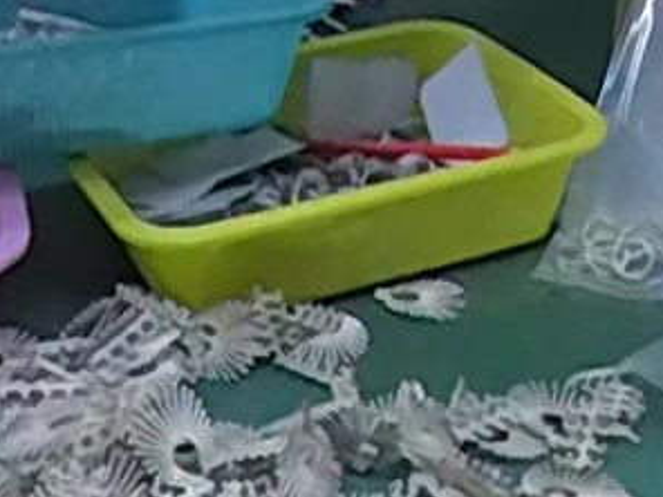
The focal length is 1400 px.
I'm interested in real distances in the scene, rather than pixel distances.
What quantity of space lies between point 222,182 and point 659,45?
0.252 meters

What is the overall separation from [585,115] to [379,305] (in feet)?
0.504

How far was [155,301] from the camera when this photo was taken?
2.140ft

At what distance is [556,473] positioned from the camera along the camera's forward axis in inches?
22.89

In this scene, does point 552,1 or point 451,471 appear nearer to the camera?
point 451,471

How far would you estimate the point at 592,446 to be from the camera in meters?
0.600

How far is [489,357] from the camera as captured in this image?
2.224 ft

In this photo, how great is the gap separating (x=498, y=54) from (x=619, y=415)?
0.272 metres

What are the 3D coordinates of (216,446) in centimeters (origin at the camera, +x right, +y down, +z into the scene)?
(-4.8, 8.2, 58.1)

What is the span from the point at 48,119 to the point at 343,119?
0.222 metres

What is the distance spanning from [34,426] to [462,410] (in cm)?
18.1

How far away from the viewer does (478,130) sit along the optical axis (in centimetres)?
81.4

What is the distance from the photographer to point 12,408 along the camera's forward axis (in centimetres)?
59.3

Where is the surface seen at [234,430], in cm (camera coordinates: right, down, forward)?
(-4.2, 7.8, 60.2)

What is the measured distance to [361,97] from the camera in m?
0.824

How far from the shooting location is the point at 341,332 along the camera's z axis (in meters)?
0.681

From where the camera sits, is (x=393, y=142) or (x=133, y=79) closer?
(x=133, y=79)

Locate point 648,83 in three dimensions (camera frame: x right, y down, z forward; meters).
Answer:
(0.177, -0.092, 0.770)

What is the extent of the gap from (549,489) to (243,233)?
0.613 feet

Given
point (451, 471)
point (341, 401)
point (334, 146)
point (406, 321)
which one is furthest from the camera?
point (334, 146)

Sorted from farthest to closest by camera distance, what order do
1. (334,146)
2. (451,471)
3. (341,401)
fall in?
(334,146), (341,401), (451,471)

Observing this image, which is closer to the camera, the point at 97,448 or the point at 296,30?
the point at 97,448

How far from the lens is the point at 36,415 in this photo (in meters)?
0.584
